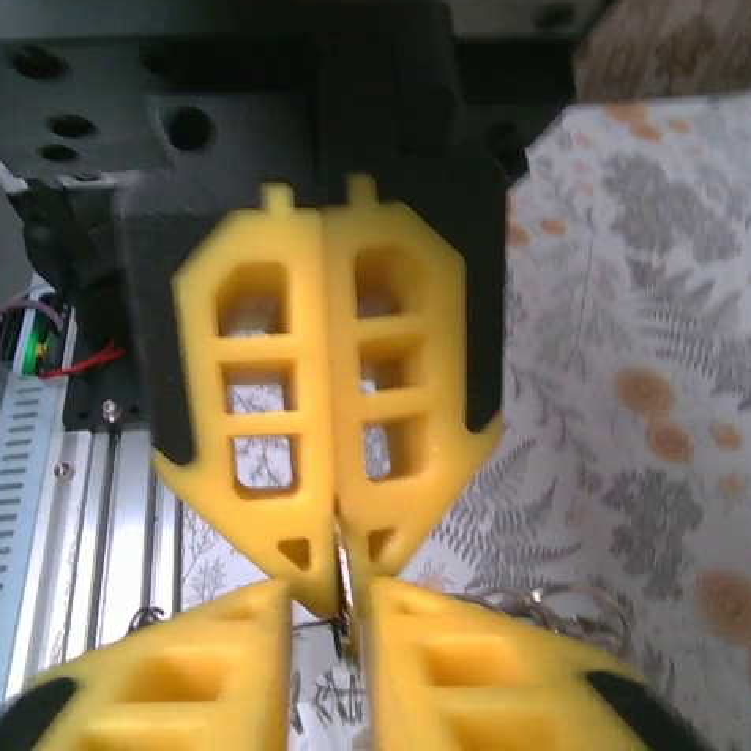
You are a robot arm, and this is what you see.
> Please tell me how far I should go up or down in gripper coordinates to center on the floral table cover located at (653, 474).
0.153m down
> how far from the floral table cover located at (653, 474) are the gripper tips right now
0.368m
